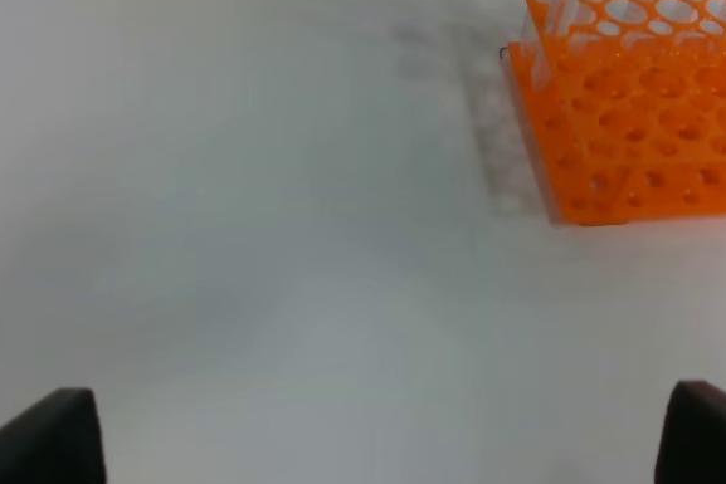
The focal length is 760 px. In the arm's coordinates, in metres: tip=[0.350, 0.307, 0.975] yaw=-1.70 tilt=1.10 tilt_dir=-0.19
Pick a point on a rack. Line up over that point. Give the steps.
Rack: at (647, 110)
Going straight down, the gripper lands: below the image
Error right in the image ≈ 0.155 m
Error up in the image ≈ 0.247 m
Image right, in the arm's axes = (cos(yaw), sin(yaw)) = (cos(-1.70), sin(-1.70)) = (-0.129, -0.992)
Image up, in the arm's axes = (-sin(yaw), cos(yaw)) = (0.992, -0.129)
Move = error right · image right + error up · image up = 0.155 · (-0.129, -0.992) + 0.247 · (0.992, -0.129) = (0.225, -0.186) m
Goal = tip + move = (0.350, 0.307) + (0.225, -0.186) = (0.575, 0.121) m
Distance to move = √(0.225² + (-0.186)²) = 0.292 m
Lined up before the move (within 0.02 m)? 0.292 ≥ 0.02, so no
